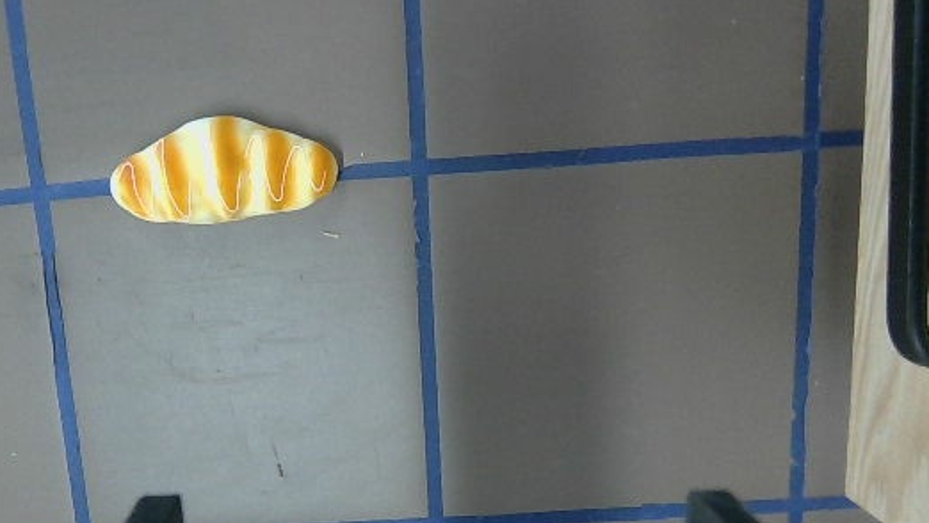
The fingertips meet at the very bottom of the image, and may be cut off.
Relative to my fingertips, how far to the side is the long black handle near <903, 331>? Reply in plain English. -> The lateral move that lines the hand up with the long black handle near <903, 331> is 222 mm right.
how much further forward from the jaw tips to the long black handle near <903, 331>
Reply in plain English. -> Moving straight along its axis, the tool tip reaches the level of the long black handle near <903, 331> after 222 mm.
